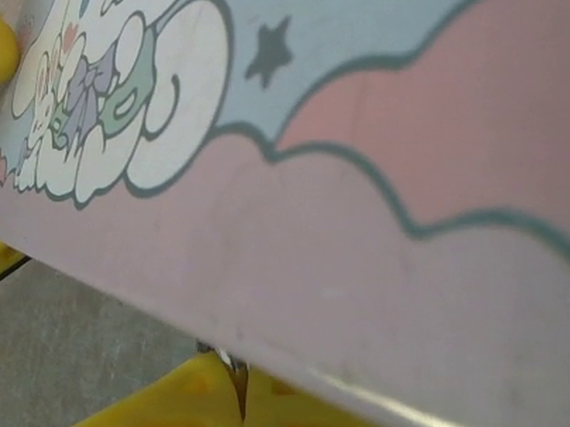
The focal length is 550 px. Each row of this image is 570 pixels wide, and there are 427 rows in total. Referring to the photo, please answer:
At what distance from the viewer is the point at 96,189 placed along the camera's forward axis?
74mm

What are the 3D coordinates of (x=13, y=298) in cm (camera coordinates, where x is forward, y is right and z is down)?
(36.3, -18.3, 5.7)

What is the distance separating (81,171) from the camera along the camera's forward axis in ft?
0.26

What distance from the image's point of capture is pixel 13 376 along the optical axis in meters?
0.32

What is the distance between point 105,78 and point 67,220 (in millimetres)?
22

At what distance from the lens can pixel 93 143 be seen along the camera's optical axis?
0.08 m

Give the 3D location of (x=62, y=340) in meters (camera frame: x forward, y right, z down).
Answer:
(0.273, -0.111, 0.064)

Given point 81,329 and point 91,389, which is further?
point 81,329

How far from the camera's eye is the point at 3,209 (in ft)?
0.36

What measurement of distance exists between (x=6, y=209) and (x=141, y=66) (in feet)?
0.18

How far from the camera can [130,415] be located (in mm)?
73

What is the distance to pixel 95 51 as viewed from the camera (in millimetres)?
87

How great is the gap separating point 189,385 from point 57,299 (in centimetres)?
23.8

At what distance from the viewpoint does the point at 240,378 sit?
0.08 m

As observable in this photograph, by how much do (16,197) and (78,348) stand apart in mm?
168
